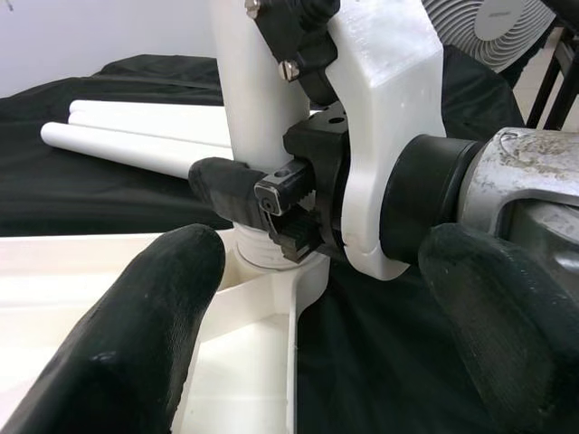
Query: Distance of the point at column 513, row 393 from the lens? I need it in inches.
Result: 2.5 in
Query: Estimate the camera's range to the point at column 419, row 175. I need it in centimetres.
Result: 11.8 cm
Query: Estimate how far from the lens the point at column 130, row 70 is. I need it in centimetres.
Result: 66.7 cm
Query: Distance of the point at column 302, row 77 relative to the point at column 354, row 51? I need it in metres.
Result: 0.024 m
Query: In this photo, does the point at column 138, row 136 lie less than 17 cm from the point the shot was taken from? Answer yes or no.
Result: No
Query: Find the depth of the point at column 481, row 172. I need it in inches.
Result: 4.2 in
